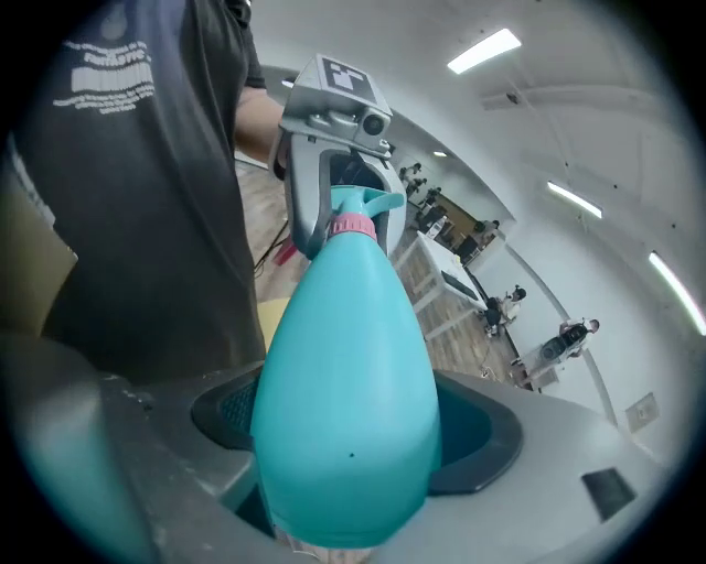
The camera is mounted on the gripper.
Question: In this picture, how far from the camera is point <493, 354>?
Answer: Depth: 2.598 metres.

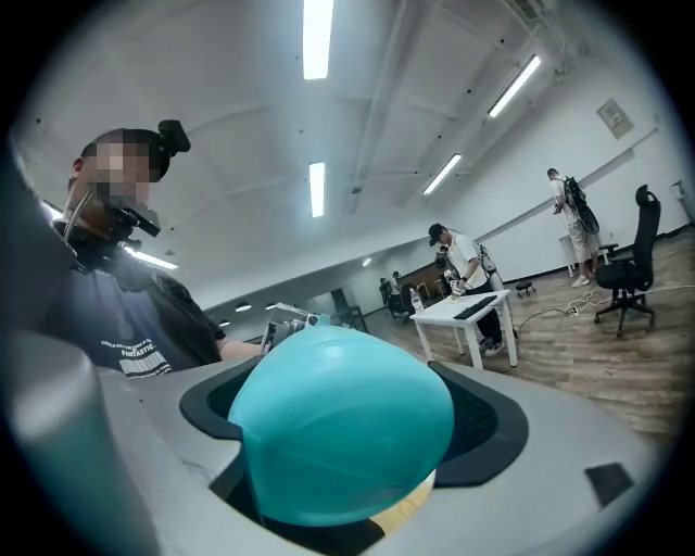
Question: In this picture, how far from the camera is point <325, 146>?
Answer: Depth: 2.603 metres.

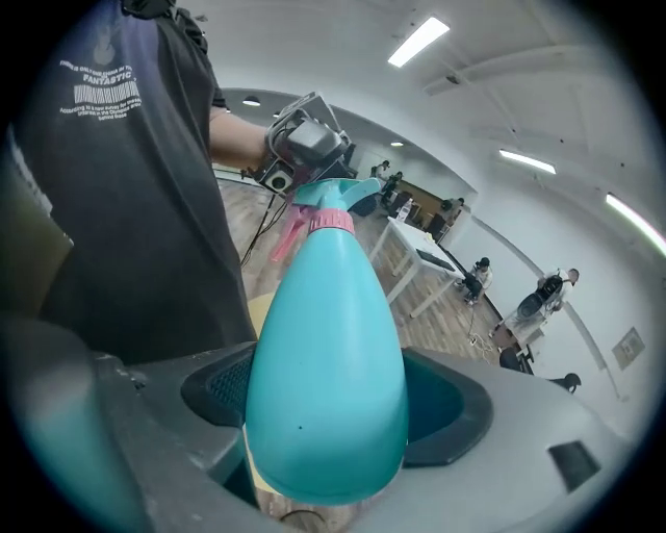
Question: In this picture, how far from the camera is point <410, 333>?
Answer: Depth: 1.743 metres.

